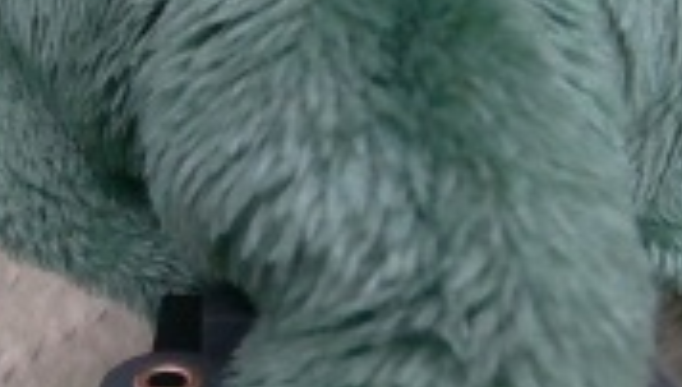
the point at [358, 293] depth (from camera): 6 centimetres.
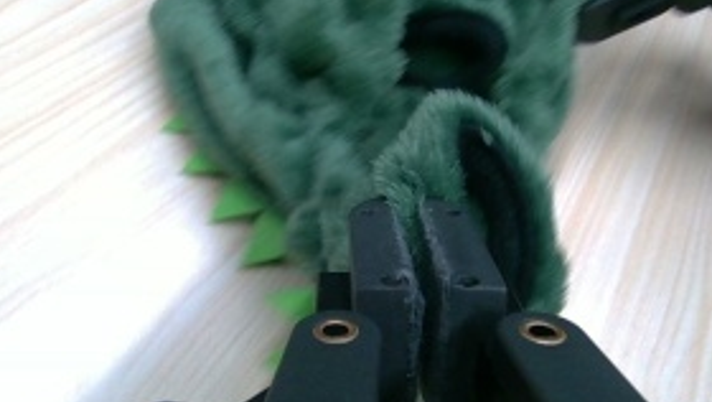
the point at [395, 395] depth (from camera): 8 centimetres.
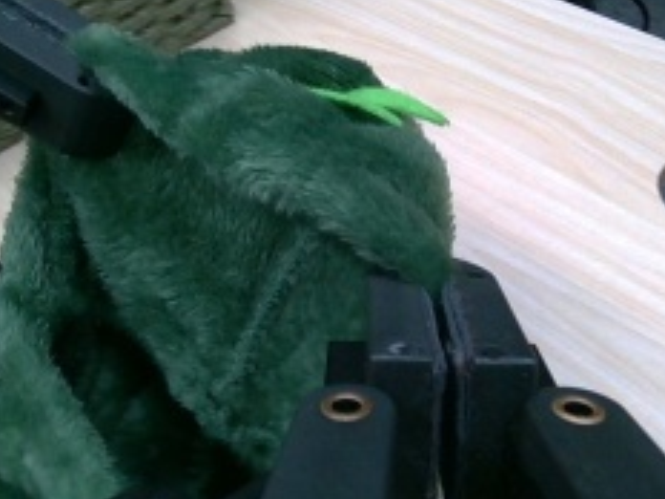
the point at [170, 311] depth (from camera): 14 centimetres.
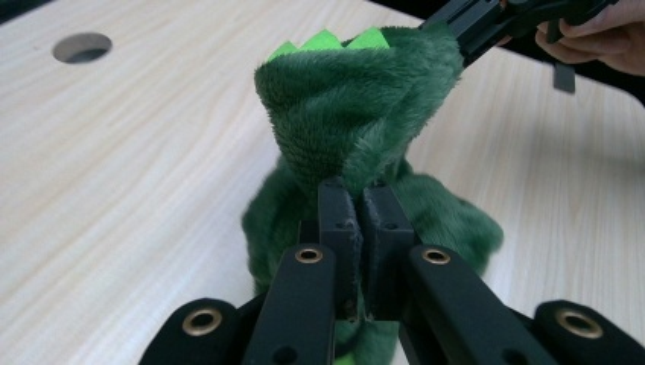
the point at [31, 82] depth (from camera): 28 centimetres.
